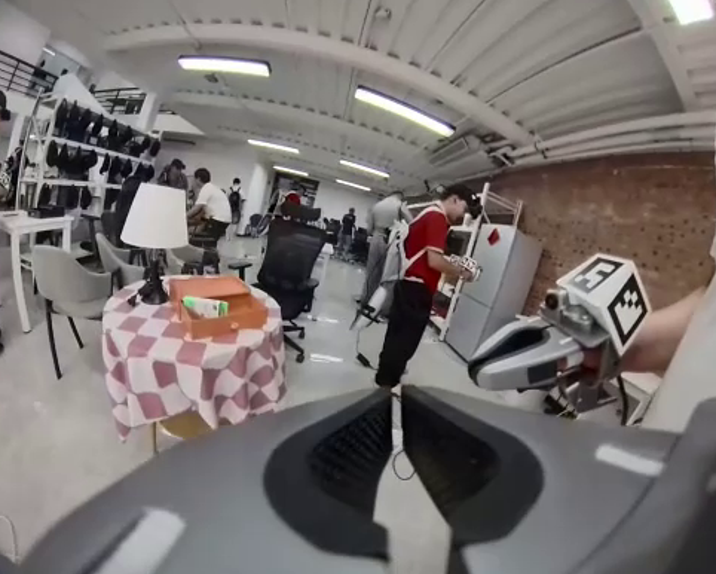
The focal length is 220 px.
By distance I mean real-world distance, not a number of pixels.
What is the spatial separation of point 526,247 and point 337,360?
2.164 meters

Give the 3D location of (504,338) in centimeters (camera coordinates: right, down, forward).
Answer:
(16.0, 5.8, 21.3)

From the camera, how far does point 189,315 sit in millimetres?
526

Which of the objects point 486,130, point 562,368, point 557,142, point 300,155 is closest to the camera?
point 562,368

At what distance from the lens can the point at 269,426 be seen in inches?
2.79

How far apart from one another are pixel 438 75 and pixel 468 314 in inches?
104.72

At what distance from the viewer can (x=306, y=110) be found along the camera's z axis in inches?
124.91

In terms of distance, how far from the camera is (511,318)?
214.4cm

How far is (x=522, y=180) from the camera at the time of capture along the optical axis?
92.38 inches

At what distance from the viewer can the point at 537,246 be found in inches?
76.85

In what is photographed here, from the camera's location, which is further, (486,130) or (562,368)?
(486,130)

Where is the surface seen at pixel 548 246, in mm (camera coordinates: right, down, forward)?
(2095, -449, 1934)

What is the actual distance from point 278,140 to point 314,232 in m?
3.733

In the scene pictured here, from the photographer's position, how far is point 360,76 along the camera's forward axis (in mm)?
2039

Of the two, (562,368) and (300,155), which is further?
(300,155)

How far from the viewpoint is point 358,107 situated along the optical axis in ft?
9.235

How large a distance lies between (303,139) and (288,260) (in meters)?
3.762

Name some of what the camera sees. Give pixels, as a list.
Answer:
- white-shaded lamp (155, 220)
